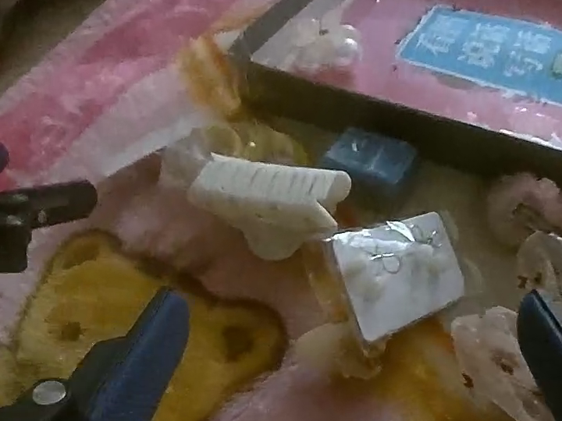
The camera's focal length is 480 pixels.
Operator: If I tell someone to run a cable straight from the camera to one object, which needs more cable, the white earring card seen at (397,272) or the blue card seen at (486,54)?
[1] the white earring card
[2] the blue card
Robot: [2] the blue card
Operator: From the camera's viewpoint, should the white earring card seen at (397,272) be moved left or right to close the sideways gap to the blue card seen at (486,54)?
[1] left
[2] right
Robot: [2] right
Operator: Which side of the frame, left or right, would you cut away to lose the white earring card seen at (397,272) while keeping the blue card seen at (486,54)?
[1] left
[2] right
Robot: [1] left
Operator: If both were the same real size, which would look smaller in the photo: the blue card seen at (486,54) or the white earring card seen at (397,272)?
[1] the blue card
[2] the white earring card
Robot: [1] the blue card
